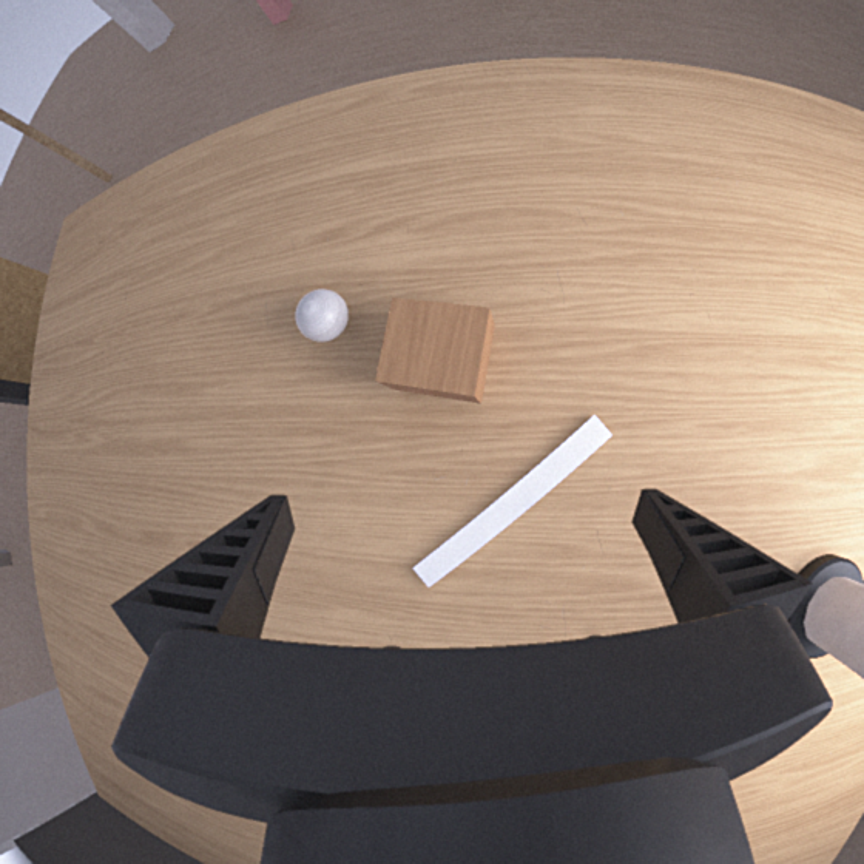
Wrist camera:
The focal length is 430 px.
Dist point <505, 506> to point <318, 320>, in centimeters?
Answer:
Approximately 19.7 centimeters.
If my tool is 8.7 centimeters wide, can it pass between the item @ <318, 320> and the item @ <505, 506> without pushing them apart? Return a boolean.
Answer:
True
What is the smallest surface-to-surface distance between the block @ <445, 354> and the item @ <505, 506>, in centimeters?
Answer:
Approximately 6.2 centimeters.
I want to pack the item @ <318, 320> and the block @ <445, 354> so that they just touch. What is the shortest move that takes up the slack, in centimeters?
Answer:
Approximately 4.3 centimeters.
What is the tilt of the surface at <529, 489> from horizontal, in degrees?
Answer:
Approximately 0°.
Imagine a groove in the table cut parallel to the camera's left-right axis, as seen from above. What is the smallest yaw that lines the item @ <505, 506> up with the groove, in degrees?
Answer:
Approximately 40°.
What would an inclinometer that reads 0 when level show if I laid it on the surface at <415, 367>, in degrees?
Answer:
Approximately 0°.
